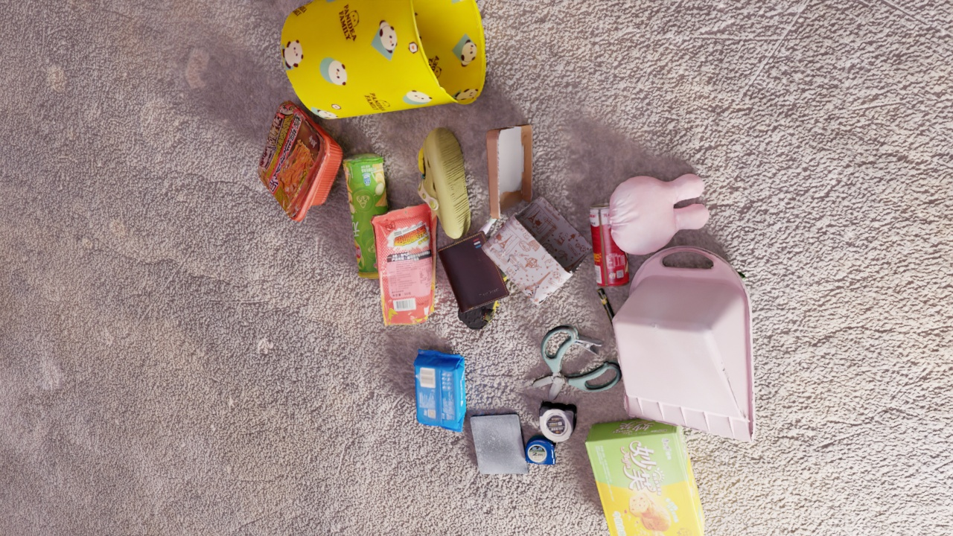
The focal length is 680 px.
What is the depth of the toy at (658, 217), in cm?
105.7
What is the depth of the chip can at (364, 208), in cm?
122.6
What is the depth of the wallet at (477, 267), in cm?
117.3
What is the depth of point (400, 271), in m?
1.173
